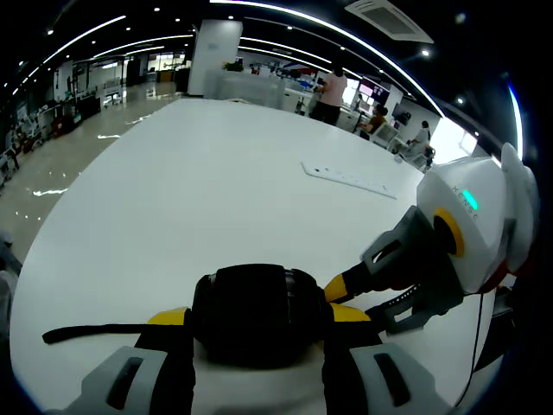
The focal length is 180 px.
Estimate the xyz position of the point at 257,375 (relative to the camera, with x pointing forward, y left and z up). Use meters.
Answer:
(0.108, 0.007, -0.126)

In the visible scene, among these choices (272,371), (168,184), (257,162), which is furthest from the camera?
(257,162)

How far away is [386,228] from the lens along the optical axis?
29.4cm

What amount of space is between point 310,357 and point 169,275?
0.151 m

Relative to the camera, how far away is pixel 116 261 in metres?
0.139

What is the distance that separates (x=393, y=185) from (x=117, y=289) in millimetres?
686

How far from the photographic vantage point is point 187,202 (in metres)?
0.219

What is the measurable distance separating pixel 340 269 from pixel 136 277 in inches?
8.86

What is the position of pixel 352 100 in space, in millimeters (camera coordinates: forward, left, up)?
(2970, -1874, 2538)

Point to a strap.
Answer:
[96, 332]

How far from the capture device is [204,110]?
0.529 m

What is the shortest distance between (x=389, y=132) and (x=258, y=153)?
9.936 feet

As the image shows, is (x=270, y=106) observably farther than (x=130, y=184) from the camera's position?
Yes

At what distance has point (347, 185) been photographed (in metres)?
0.365

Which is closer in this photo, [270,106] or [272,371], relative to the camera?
[272,371]

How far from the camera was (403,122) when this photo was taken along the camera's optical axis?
113.42 inches

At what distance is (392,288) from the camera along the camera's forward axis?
0.398 feet

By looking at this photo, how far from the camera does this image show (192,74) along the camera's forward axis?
366.9 cm
